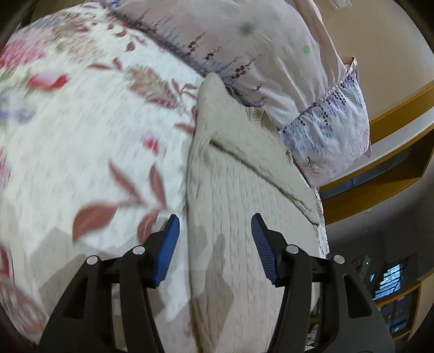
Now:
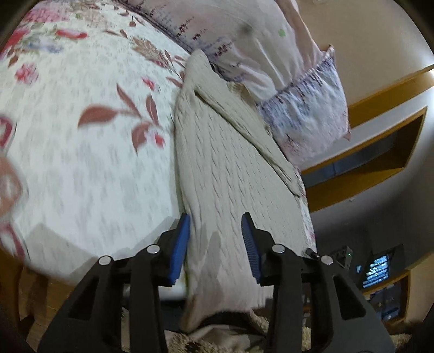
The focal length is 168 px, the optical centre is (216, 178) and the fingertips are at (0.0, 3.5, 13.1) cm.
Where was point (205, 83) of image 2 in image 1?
[221, 121]
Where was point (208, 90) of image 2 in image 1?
[225, 132]
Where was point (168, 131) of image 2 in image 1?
[180, 210]
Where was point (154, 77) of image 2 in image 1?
[158, 130]
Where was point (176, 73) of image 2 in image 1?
[187, 113]
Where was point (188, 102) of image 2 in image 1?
[202, 163]
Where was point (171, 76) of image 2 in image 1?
[180, 119]
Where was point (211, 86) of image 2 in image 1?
[229, 123]
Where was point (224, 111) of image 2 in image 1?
[244, 157]
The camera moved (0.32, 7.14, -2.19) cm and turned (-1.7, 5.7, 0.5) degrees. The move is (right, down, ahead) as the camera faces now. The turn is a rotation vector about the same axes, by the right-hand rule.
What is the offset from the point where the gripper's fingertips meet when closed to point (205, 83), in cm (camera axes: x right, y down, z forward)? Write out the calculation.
Match in image 1: (221, 121)
Lens distortion: too large to triangulate
Estimated depth: about 24.9 cm
Right of the camera: about -1.8 cm
Down from the camera: about -16.0 cm
Offset = (right, down, depth) - fingertips = (-1.8, -16.0, 24.9) - (0.0, 3.5, 13.1) = (-1.8, -19.5, 11.8) cm
Between the fingers? no
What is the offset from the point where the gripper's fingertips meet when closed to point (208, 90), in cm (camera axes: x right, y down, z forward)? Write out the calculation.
Match in image 1: (225, 132)
Lens distortion: too large to triangulate
Estimated depth: about 24.4 cm
Right of the camera: about -1.3 cm
Down from the camera: about -14.1 cm
Offset = (right, down, depth) - fingertips = (-1.3, -14.1, 24.4) - (0.0, 3.5, 13.1) = (-1.3, -17.6, 11.3) cm
Between the fingers? no
